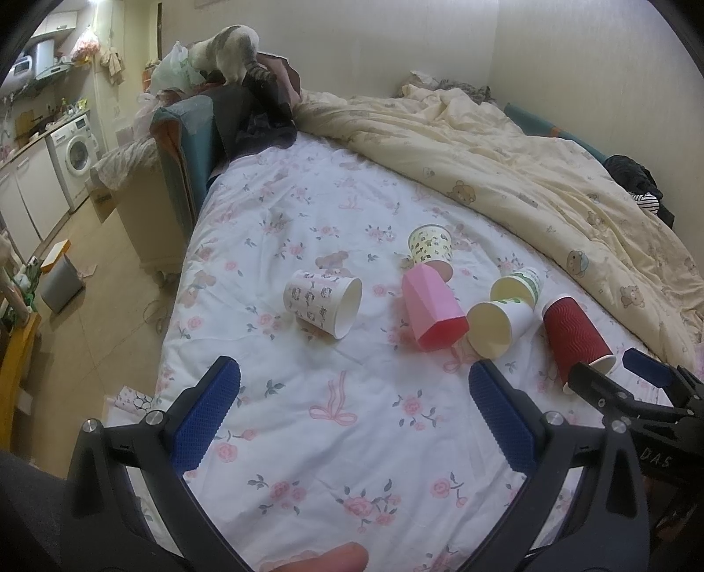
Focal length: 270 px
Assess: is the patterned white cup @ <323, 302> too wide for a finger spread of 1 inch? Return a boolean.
true
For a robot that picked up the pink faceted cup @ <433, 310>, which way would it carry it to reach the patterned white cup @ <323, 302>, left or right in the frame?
left
